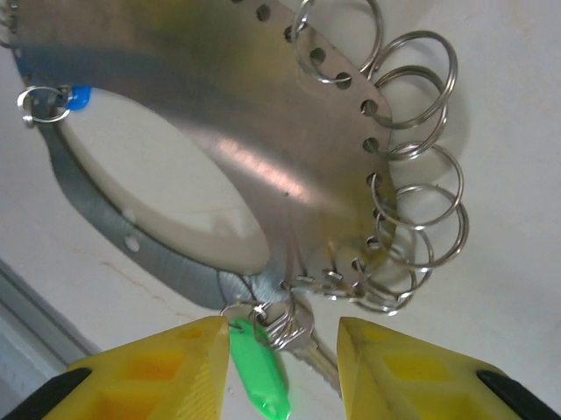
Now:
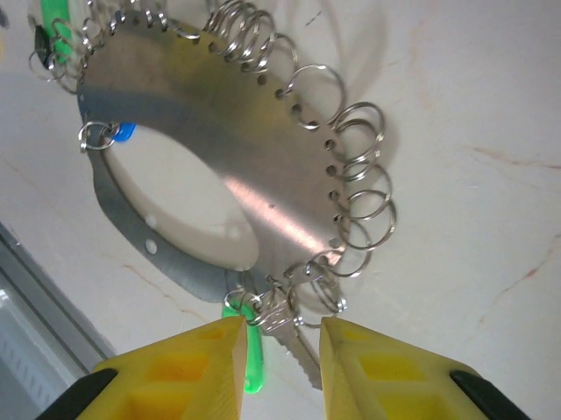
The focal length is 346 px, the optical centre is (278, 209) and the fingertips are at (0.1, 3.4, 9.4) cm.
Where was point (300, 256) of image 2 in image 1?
[326, 258]
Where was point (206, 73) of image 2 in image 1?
[181, 5]
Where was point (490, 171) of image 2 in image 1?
out of view
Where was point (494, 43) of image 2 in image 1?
out of view
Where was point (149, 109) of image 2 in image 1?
[107, 65]
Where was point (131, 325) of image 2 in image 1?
[120, 329]
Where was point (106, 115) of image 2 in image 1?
[53, 75]
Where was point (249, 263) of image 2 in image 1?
[257, 266]
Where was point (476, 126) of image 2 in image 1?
out of view
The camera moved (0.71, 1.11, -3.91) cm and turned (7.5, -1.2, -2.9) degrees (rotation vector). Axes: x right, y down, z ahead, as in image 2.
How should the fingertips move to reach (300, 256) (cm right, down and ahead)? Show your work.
Same point in image 1: (326, 258)
Lens distortion: small
With the camera's turn undone = (326, 258) rotated by (-7.5, 1.2, 2.9) degrees = (331, 308)
Parallax in y = 308 - 256 = 52 px
Pixels from centre = 308 - 209 = 99 px
Depth = (focal length * move down - pixels from centre * move ahead) / parallax = (346 * 1.11 - 99 * (-3.91)) / 52 = (384.06 - (-387.09)) / 52 = 771.15 / 52 = 14.8 cm
Right of the camera = (x - centre x) * depth / focal length = (300 - 278) * 14.8 / 346 = 0.9 cm
Down from the camera = (y - centre y) * depth / focal length = (256 - 209) * 14.8 / 346 = 2.0 cm
From the fingertips = (right, down, depth) - fingertips = (0.9, 2.0, 14.8) - (0.1, 3.4, 9.4) = (0.8, -1.4, 5.4) cm
Is that point where the fingertips would close? no
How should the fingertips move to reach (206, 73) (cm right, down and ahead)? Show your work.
Same point in image 1: (181, 5)
Lens distortion: small
With the camera's turn undone = (181, 5) rotated by (-7.5, 1.2, 2.9) degrees = (203, 59)
Parallax in y = 59 - 73 = -14 px
Pixels from centre = 59 - 209 = -150 px
Depth = (focal length * move down - pixels from centre * move ahead) / parallax = (346 * 1.11 - (-150) * (-3.91)) / (-14) = (384.06 - 586.5) / (-14) = -202.44 / (-14) = 14.5 cm
Right of the camera = (x - centre x) * depth / focal length = (206 - 278) * 14.5 / 346 = -3.0 cm
Down from the camera = (y - centre y) * depth / focal length = (73 - 209) * 14.5 / 346 = -5.7 cm
From the fingertips = (right, down, depth) - fingertips = (-3.0, -5.7, 14.5) - (0.1, 3.4, 9.4) = (-3.1, -9.1, 5.1) cm
Is that point where the fingertips would close? no
